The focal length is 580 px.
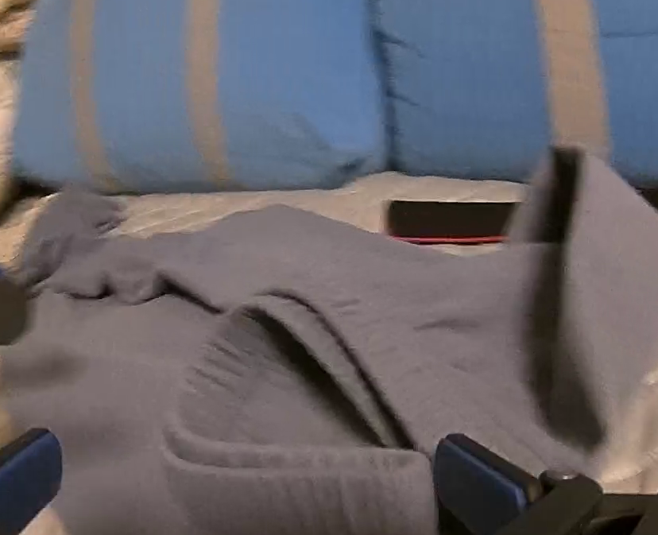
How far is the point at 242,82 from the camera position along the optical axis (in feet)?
1.935

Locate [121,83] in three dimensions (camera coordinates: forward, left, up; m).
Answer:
(0.674, 0.251, 0.233)

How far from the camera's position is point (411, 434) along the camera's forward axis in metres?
0.179

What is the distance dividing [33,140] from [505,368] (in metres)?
0.774

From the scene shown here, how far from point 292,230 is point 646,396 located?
25.8 cm

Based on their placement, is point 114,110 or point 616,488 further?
point 114,110

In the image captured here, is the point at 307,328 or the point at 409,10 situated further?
the point at 409,10

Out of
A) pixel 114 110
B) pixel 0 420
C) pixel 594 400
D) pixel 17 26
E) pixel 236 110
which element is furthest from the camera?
pixel 17 26

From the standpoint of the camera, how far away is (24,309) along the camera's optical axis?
0.506 feet

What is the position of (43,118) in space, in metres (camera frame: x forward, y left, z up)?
(0.747, 0.400, 0.218)

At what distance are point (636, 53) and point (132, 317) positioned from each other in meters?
0.420

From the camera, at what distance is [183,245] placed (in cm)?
44.4

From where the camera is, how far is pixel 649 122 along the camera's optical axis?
38.1cm

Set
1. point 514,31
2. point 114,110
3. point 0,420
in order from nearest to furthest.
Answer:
point 0,420
point 514,31
point 114,110

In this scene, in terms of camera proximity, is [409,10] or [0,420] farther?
[409,10]

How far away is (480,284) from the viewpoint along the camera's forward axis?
23.0cm

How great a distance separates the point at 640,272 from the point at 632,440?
0.222 ft

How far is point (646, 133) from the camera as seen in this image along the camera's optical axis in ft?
1.262

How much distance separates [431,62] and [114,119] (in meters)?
0.417

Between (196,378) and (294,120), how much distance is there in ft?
1.327

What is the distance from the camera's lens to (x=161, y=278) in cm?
41.7

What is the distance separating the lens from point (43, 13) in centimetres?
74.1

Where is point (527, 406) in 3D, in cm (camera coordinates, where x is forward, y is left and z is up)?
(19.9, -7.2, -4.9)
